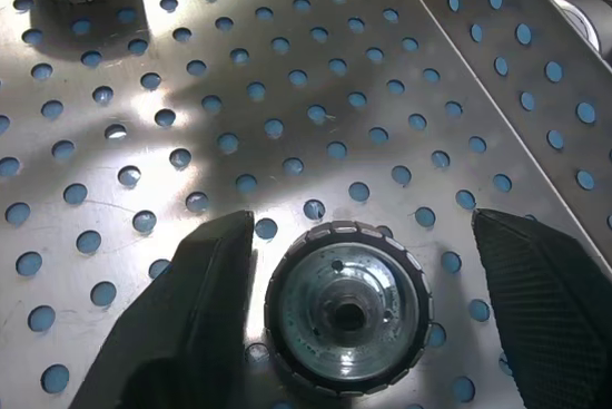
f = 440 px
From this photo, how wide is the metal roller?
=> Maybe 3.6 centimeters.
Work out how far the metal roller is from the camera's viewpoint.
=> That's 9.3 centimeters.
